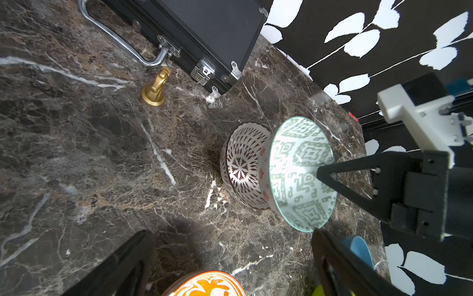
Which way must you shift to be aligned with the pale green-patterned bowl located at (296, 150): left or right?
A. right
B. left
A
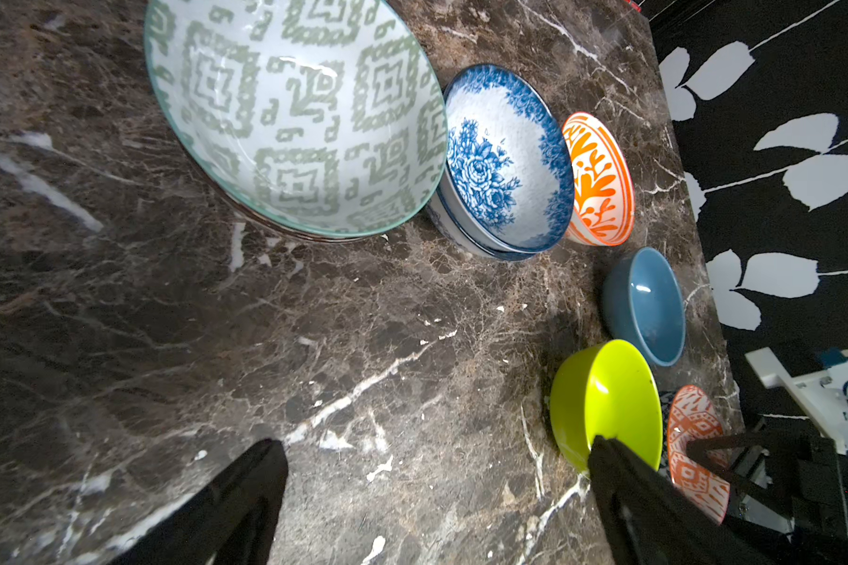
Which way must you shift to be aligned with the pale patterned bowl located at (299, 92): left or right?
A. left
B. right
A
